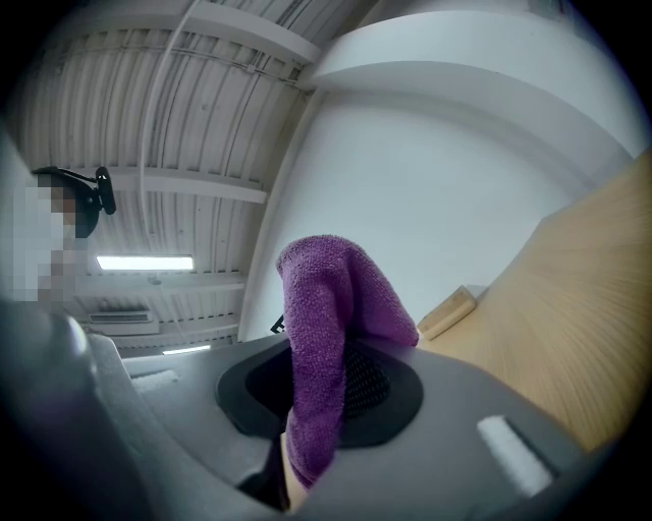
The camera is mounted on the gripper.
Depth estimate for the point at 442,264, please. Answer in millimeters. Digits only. 558
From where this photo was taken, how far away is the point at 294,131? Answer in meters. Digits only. 1.191
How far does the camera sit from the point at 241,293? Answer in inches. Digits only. 112.4
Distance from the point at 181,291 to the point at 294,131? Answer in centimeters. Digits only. 266.0
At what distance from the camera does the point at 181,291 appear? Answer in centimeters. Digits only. 184.5
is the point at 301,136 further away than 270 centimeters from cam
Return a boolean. false
